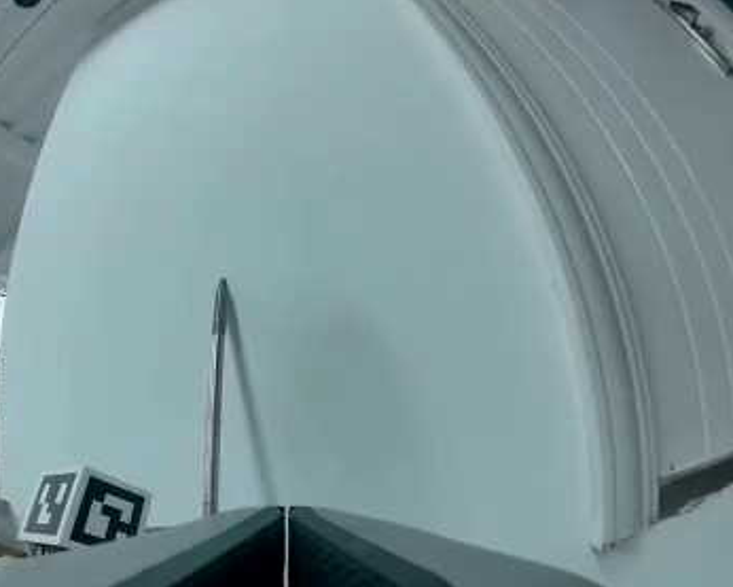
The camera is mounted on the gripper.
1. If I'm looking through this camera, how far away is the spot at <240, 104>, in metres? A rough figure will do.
0.60 metres
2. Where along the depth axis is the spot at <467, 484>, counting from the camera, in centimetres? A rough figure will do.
37 centimetres
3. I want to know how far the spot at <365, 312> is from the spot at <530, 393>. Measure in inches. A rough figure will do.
10 inches
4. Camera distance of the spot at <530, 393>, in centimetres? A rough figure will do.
39 centimetres
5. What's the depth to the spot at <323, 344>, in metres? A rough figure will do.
0.44 metres
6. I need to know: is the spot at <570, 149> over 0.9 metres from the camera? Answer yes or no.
no
